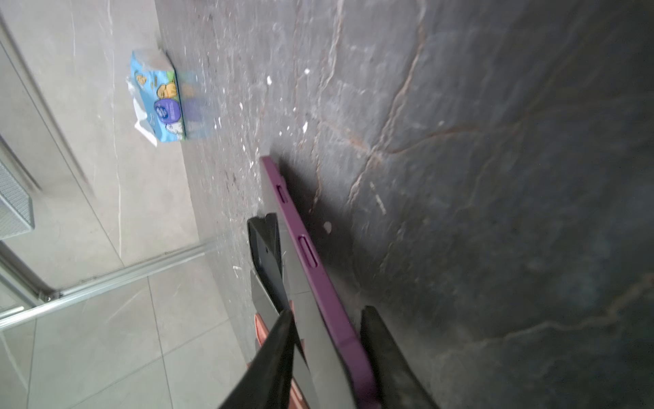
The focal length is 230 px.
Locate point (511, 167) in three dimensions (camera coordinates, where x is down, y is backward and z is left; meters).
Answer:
(-0.006, -0.060, -0.048)

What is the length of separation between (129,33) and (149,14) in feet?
0.171

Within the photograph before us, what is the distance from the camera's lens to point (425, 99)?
7.3cm

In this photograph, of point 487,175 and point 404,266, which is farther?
point 404,266

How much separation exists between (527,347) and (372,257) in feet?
0.190

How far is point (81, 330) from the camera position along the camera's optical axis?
645 millimetres

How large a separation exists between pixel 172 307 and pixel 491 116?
932mm

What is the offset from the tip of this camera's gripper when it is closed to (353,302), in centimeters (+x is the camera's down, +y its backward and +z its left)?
(0.7, -3.7, -1.6)

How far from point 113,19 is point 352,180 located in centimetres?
60.1

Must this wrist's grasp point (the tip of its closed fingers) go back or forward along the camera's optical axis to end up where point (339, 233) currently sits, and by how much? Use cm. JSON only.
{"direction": "forward", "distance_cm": 3.3}

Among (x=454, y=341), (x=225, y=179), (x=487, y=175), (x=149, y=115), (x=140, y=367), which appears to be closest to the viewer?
(x=487, y=175)

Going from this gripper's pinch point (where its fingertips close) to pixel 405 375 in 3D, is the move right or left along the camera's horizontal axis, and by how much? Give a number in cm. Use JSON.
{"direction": "right", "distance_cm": 2.2}

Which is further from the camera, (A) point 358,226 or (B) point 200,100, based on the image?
(B) point 200,100

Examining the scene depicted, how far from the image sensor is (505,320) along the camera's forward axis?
0.229 feet

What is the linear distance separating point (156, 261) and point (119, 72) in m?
0.583

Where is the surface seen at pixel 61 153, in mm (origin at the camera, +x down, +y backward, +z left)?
(-82, -498, 578)

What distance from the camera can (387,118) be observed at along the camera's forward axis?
86 millimetres

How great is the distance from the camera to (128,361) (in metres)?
0.620

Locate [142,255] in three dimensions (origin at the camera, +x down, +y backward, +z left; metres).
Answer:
(0.196, -0.774, 0.622)

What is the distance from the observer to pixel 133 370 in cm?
60.7

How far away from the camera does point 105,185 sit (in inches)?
22.96

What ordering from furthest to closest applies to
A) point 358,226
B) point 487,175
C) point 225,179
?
1. point 225,179
2. point 358,226
3. point 487,175

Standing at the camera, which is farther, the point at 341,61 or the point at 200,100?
the point at 200,100

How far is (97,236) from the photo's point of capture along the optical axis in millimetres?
647

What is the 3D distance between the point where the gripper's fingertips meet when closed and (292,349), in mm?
15

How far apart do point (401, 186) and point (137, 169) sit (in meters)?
0.738

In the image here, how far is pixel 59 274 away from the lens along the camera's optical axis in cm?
65.1
